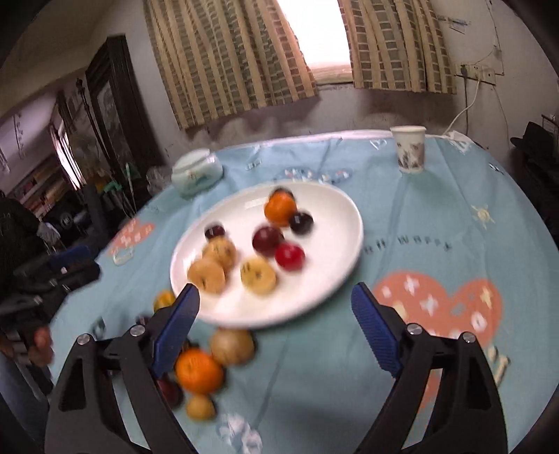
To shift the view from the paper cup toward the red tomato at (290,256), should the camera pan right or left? left
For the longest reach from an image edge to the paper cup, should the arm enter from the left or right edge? left
